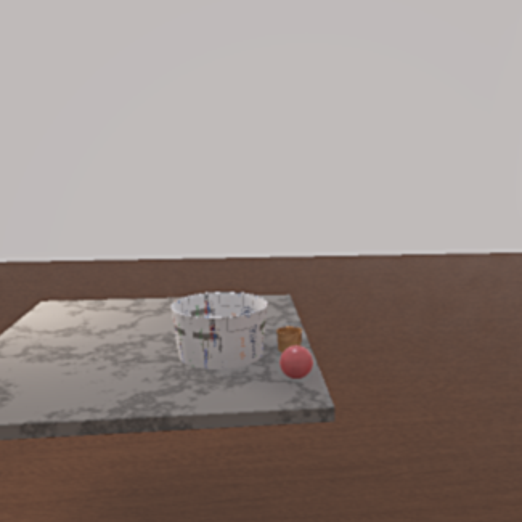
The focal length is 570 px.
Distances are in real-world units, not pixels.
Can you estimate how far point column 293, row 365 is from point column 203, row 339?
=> 202mm
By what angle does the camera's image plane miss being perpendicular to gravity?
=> 79 deg
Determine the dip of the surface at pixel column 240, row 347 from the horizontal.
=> 84 deg
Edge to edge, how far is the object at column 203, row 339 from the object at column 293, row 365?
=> 89mm
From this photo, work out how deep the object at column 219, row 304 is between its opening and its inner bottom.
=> 112mm
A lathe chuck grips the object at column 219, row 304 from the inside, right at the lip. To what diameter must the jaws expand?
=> 204mm
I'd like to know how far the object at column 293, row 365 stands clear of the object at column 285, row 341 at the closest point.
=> 102mm
